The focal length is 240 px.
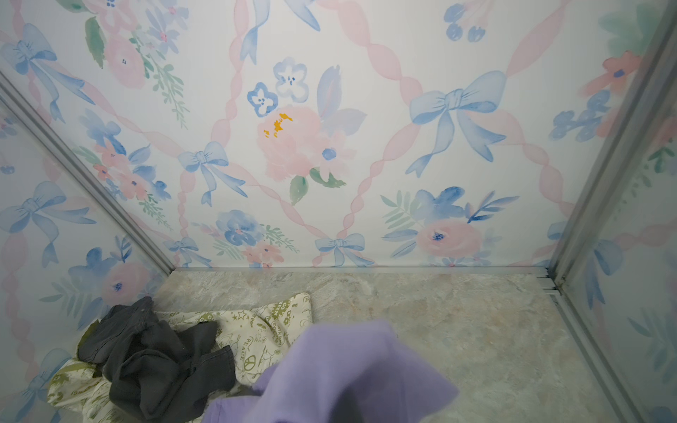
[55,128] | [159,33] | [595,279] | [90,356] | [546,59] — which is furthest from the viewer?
[55,128]

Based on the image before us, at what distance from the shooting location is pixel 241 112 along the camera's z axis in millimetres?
500

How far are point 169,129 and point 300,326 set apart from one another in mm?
534

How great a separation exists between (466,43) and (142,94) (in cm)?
63.3

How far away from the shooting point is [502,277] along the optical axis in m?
0.552

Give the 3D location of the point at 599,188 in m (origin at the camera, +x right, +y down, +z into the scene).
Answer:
(0.487, -0.038, 0.413)

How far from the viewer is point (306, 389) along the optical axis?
6.6 centimetres

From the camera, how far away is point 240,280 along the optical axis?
2.517 ft

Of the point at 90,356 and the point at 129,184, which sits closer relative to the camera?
the point at 90,356

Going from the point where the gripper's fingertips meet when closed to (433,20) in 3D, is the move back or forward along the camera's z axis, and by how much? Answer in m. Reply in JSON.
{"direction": "forward", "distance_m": 0.256}

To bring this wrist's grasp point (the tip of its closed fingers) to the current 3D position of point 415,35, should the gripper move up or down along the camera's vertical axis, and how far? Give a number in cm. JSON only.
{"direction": "up", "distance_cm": 30.5}

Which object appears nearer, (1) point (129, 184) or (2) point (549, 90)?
(2) point (549, 90)

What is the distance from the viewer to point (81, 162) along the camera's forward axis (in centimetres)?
68.0

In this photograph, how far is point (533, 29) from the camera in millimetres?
333

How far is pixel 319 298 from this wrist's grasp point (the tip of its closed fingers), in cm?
56.9

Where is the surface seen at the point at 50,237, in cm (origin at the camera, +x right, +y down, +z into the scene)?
(-71.6, 6.3, 62.8)

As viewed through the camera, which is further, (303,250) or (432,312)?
(303,250)

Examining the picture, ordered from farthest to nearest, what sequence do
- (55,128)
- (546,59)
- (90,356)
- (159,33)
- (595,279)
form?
1. (55,128)
2. (90,356)
3. (595,279)
4. (159,33)
5. (546,59)

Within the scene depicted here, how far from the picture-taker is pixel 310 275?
0.706 m

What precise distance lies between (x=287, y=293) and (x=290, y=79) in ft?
1.677

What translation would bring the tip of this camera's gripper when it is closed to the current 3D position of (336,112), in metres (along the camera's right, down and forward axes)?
(0.031, -0.231, 0.365)

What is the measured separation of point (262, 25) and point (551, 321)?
2.448 ft

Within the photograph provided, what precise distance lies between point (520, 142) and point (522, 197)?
120 millimetres

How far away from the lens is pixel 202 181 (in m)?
0.637

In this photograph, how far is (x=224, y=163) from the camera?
588mm

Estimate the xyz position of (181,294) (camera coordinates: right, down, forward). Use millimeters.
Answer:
(-459, 257, 785)

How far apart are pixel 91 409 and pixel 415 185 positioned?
2.618 feet
